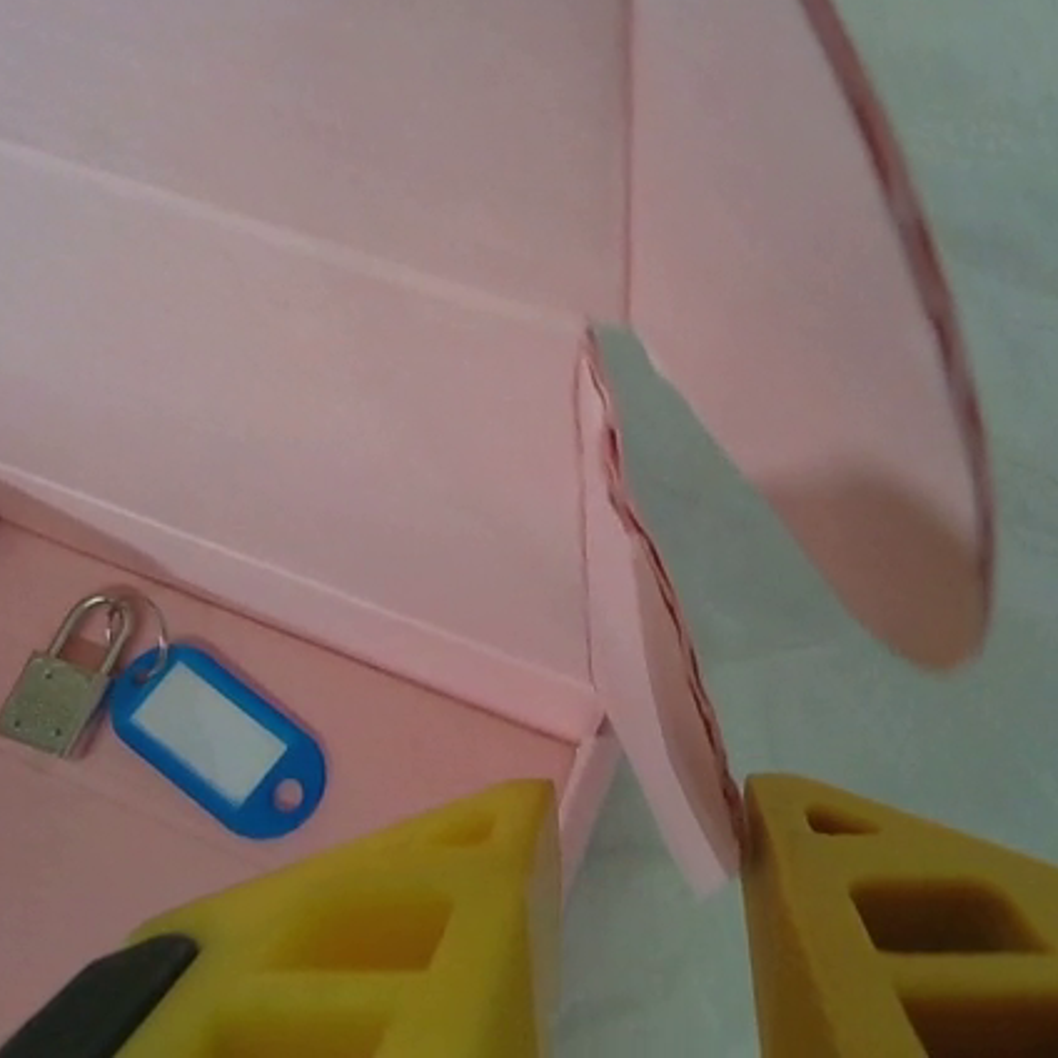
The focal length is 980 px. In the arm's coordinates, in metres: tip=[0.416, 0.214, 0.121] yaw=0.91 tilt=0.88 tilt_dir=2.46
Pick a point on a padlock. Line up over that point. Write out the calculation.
Padlock: pixel (58, 672)
Spot straight below the gripper: (638, 867)
Gap right in the image ≈ -0.117 m
Gap up in the image ≈ 0.036 m
Image right, in the arm's axes = (cos(yaw), sin(yaw)) = (cos(0.91), sin(0.91)) = (0.614, 0.790)
Image up, in the arm's axes = (-sin(yaw), cos(yaw)) = (-0.790, 0.614)
Move = gap right × image right + gap up × image up = -0.117 × (0.614, 0.790) + 0.036 × (-0.790, 0.614) = (-0.100, -0.070) m
Goal = tip + move = (0.416, 0.214) + (-0.100, -0.070) = (0.316, 0.144) m
Length of the move = √((-0.100)² + (-0.070)²) = 0.122 m
Lined up before moving (within 0.02 m)? 0.122 ≥ 0.02, so no
